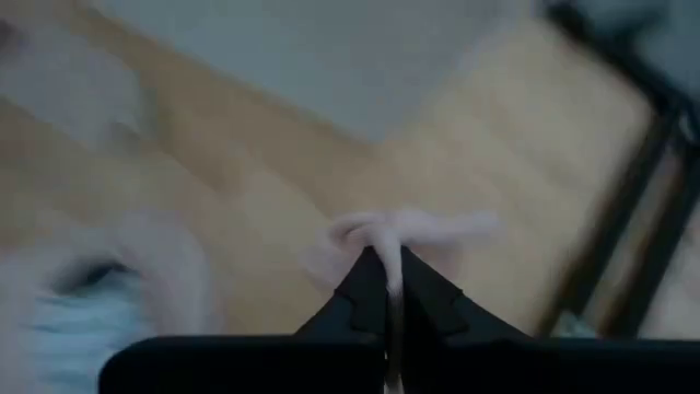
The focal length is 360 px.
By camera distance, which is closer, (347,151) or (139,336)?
(139,336)

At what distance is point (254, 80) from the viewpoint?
0.313 metres

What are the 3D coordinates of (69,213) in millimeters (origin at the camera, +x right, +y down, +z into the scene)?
(-216, 12, 267)

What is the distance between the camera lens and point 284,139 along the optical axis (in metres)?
0.310

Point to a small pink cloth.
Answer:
[383,232]

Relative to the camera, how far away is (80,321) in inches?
9.34

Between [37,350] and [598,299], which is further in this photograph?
[598,299]

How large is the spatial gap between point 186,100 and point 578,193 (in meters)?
0.382

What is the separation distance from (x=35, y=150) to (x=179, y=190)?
4.37 inches

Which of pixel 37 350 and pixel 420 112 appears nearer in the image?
pixel 37 350

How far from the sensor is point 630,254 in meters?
0.349

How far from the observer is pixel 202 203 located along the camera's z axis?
0.942 feet

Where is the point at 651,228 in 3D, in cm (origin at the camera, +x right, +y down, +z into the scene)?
(30.6, 3.1, 36.0)

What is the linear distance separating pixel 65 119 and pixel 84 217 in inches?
3.19

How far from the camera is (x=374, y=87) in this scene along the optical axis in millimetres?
326

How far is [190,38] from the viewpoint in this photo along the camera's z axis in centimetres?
30.0

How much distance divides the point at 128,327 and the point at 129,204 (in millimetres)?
93

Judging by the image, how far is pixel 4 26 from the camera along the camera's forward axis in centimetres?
27.9
